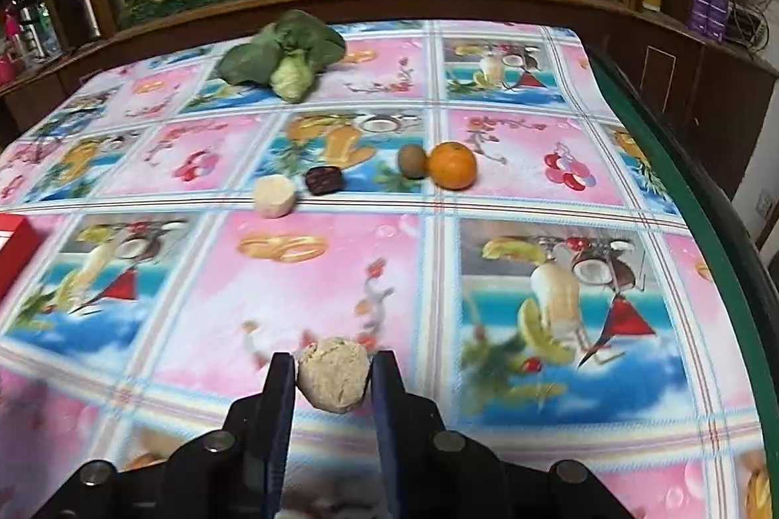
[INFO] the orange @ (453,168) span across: 3.1 cm.
